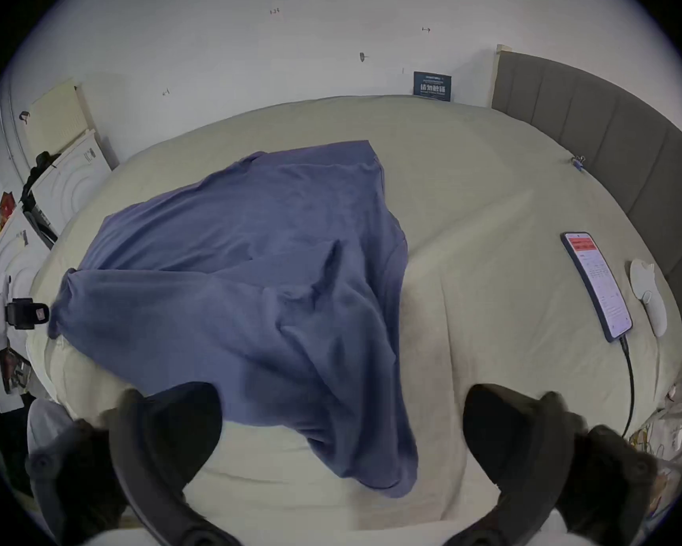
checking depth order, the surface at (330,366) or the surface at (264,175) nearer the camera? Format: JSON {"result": "surface at (330,366)"}
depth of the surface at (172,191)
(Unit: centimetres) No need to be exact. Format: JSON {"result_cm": 33}
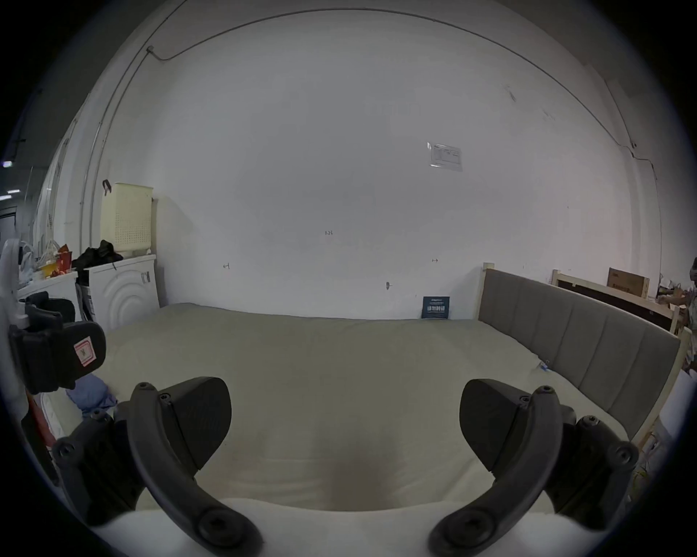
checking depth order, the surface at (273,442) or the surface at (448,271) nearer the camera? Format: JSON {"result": "surface at (273,442)"}
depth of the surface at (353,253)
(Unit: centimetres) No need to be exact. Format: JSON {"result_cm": 111}
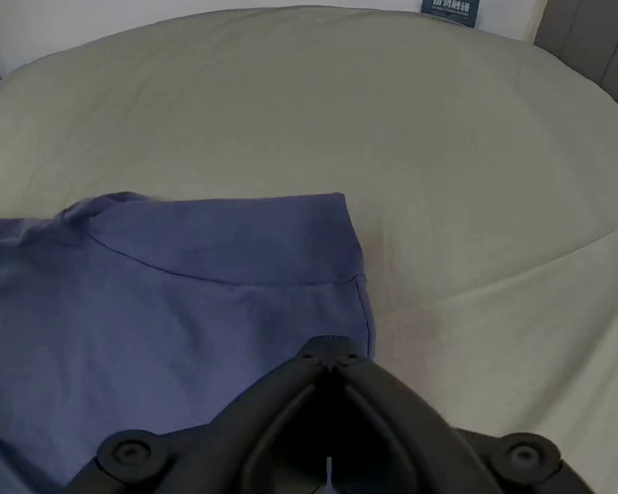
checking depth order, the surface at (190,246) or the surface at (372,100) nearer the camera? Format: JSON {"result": "surface at (190,246)"}
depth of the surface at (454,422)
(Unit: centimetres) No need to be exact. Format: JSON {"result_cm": 12}
